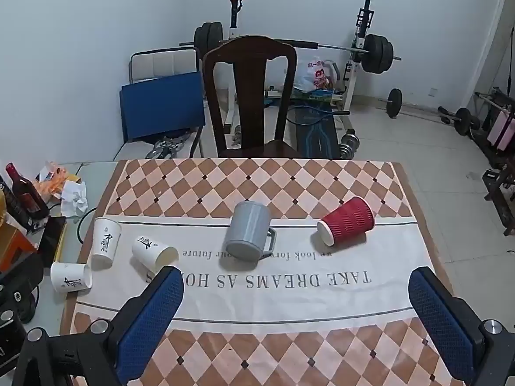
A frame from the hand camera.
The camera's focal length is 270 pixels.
<question>If the red ribbed paper cup tows the grey mug behind it, which way is the pair heading in the image, left or right?</question>
<answer>Right</answer>
<question>If this photo were printed and then turned round through a full circle, which side would the red ribbed paper cup be on, right or left?</question>
<answer>Right</answer>
